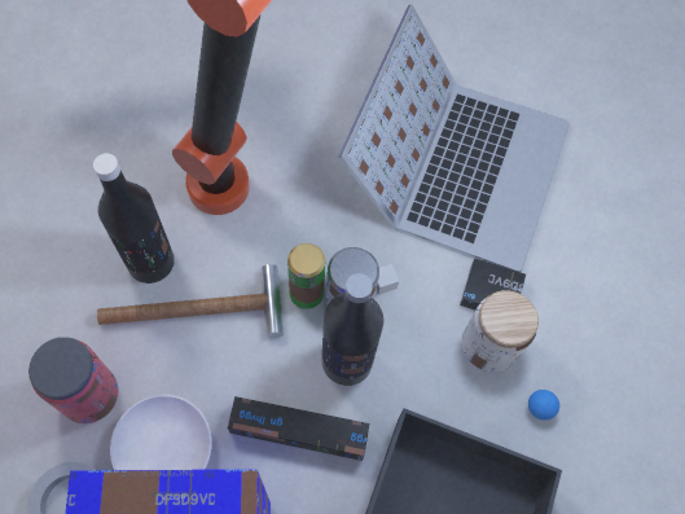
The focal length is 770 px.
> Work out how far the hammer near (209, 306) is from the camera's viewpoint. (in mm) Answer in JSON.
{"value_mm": 1146}
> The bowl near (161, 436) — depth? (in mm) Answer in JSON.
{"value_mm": 1085}
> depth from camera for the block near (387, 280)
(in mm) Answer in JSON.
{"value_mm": 1169}
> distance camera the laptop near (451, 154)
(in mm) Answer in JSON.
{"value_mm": 1285}
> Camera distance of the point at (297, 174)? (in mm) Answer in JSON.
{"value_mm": 1274}
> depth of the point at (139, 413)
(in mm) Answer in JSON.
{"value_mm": 1083}
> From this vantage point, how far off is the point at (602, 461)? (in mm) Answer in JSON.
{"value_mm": 1105}
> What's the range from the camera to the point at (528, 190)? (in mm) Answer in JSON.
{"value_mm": 1263}
